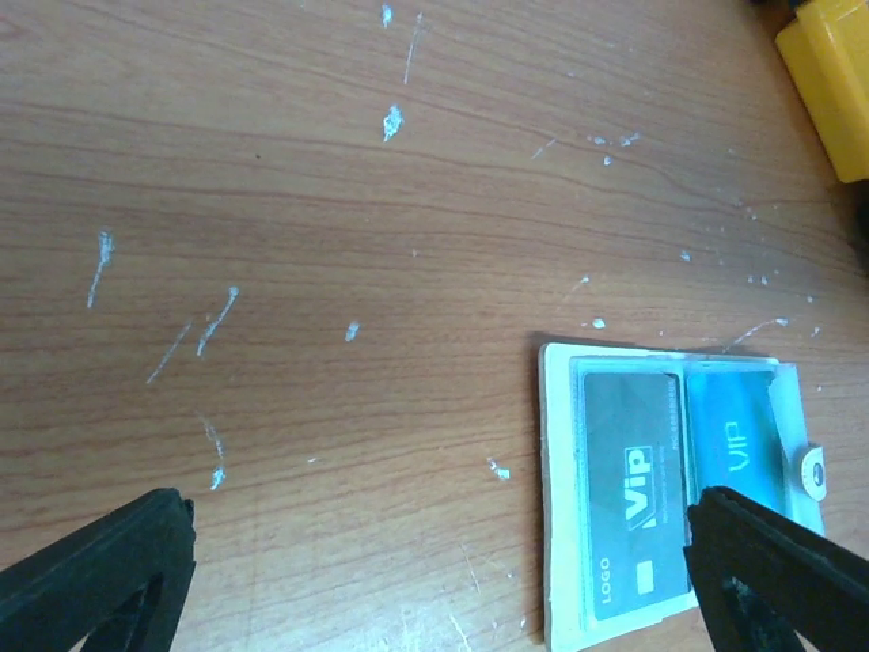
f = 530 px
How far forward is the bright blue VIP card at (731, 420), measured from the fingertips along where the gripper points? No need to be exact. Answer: 12 cm
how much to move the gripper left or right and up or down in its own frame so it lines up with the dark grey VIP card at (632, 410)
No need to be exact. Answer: 7 cm to the right / 4 cm down
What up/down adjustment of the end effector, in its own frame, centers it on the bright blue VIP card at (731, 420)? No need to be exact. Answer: 6 cm down
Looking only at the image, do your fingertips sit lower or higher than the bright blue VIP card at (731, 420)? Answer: lower
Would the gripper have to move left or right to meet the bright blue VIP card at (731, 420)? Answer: right
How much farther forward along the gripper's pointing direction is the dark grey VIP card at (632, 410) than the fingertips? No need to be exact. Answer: 10 cm
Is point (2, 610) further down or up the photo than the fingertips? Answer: down
